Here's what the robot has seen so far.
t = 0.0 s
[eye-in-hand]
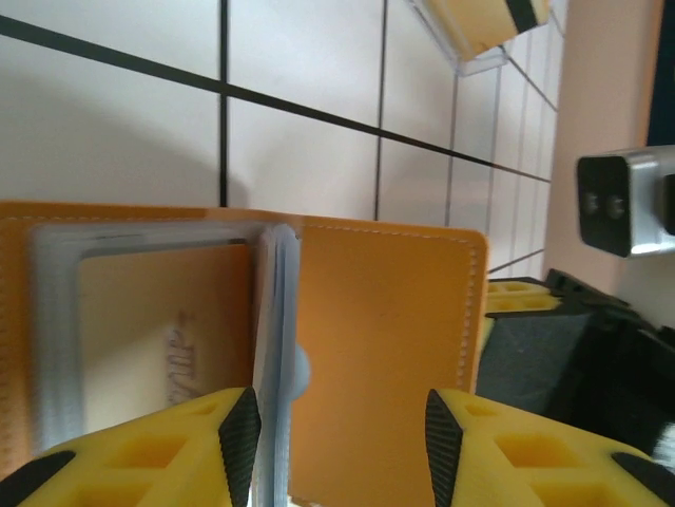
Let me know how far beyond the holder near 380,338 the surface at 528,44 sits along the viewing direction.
301 millimetres farther.

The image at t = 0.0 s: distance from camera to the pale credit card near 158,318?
Estimated at 115 millimetres.

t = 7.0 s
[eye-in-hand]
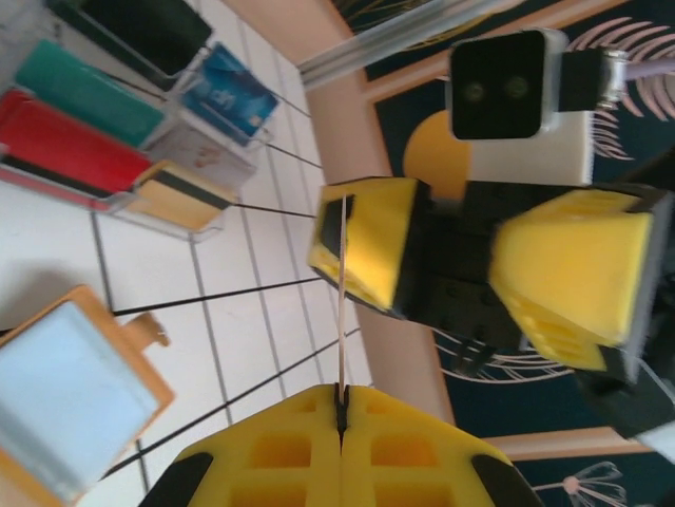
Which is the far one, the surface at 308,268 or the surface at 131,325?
The surface at 308,268 is the more distant one.

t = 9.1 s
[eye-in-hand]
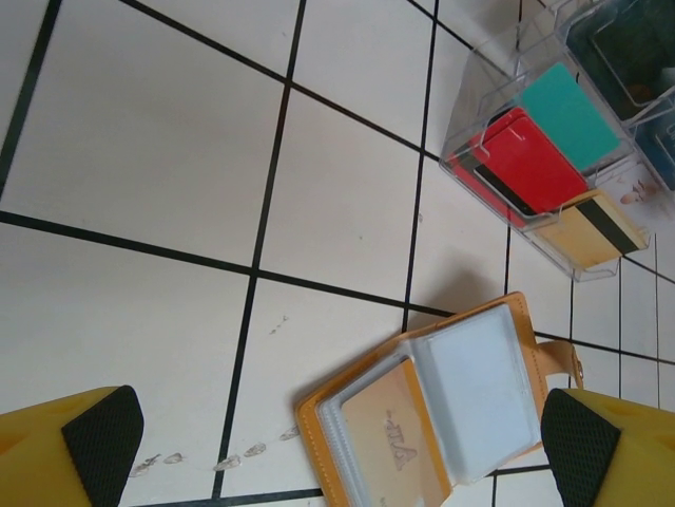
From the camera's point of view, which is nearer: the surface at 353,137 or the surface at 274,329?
The surface at 274,329 is in front.

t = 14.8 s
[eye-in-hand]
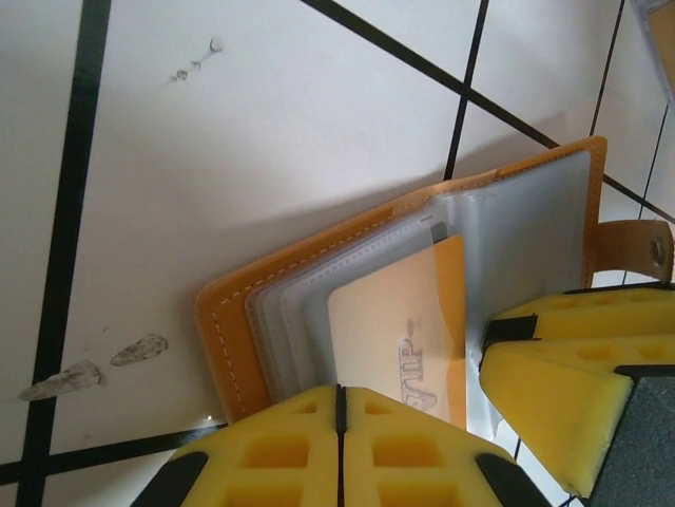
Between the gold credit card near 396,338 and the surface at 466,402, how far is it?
I'd say 49 millimetres.

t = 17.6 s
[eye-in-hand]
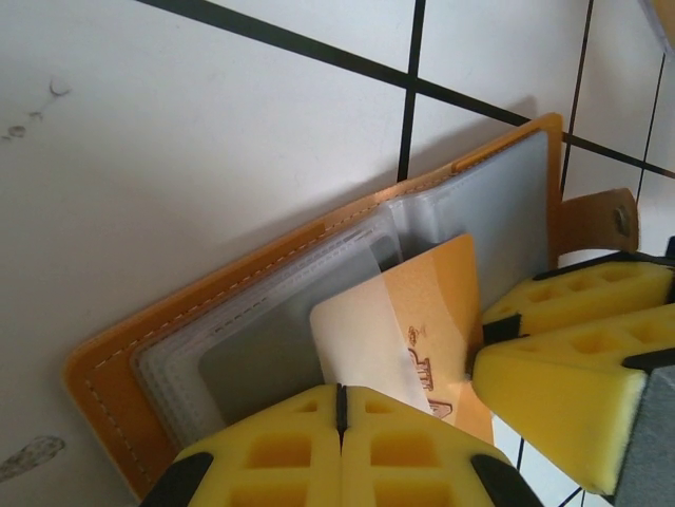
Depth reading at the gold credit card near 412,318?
It's 106 millimetres away.

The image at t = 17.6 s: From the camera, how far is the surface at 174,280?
Depth: 80 millimetres.

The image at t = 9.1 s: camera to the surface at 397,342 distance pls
Approximately 238 millimetres.

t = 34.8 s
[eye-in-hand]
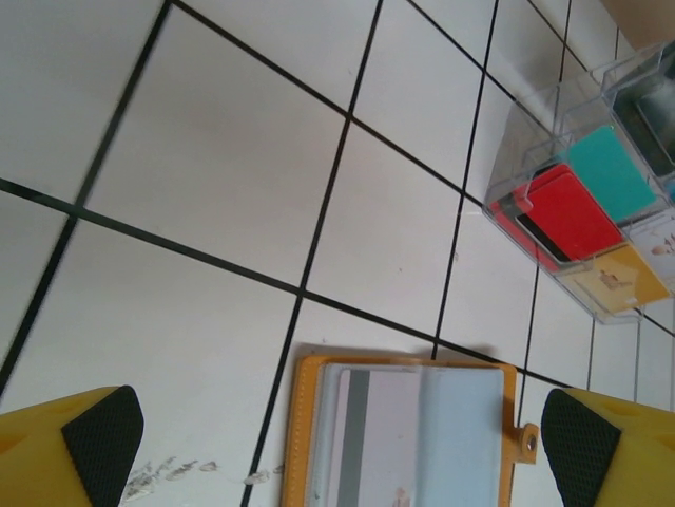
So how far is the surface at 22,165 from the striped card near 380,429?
~189 millimetres

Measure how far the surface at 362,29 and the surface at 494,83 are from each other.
126 millimetres

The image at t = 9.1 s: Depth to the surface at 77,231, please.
The surface at 77,231 sits about 155 millimetres away.

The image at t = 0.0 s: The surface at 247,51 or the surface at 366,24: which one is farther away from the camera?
The surface at 366,24 is deeper.

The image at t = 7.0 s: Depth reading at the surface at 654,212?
I'd say 104 millimetres.

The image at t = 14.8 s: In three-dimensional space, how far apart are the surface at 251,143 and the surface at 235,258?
Around 25 millimetres, point to point.

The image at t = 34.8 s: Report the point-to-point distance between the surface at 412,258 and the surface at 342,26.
Approximately 136 millimetres.

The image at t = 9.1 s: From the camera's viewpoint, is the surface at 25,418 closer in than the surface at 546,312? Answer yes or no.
Yes

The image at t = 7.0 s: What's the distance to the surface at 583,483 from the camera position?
670 millimetres, roughly.

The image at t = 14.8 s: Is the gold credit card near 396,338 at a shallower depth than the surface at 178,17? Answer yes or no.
No

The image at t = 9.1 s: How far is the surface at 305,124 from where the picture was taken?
I'd say 218 millimetres.

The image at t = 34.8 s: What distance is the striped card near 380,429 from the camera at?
Close to 210 millimetres.

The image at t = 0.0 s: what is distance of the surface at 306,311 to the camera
I'd say 141 millimetres.

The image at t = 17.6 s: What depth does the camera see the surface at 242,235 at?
Close to 87 millimetres.

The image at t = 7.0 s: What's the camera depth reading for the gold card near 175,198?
About 345 millimetres.

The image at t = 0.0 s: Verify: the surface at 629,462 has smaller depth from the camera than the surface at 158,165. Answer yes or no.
Yes

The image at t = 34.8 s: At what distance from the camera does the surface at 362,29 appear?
237 millimetres from the camera.

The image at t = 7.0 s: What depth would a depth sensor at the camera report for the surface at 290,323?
It's roughly 527 millimetres from the lens.

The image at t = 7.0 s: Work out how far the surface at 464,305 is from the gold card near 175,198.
Around 259 millimetres, point to point.

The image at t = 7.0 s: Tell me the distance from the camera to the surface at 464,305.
Roughly 181 millimetres from the viewpoint.

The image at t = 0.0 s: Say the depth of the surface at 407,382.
130 millimetres, roughly.

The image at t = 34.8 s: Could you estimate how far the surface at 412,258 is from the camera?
Estimated at 247 millimetres.

